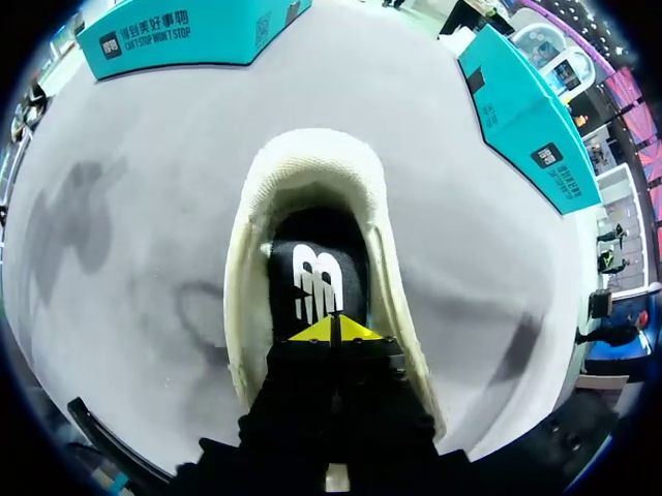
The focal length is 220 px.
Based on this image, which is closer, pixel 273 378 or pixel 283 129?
pixel 273 378

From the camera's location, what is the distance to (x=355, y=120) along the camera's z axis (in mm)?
205

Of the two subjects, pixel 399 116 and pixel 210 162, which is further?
pixel 399 116

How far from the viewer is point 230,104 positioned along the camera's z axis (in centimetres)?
17.6

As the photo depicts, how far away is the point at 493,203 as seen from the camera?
0.236 meters

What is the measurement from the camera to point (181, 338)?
12.9 cm

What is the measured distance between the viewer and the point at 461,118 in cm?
25.9

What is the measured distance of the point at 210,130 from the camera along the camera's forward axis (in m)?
0.167

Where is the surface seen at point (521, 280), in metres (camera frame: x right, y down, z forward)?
(0.268, 0.062, 0.227)

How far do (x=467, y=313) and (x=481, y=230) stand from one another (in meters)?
0.098

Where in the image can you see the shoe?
(239, 258)

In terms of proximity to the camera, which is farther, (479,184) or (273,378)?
(479,184)

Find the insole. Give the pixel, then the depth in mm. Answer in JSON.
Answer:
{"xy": [314, 271], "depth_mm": 133}

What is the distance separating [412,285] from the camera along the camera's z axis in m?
0.183

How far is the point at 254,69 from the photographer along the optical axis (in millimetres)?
192

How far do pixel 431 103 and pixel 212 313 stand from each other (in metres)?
0.353

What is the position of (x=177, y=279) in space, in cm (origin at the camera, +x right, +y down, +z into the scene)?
(-12.5, 3.3, 13.8)

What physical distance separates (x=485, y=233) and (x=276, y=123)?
261 mm

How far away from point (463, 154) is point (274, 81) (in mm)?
251
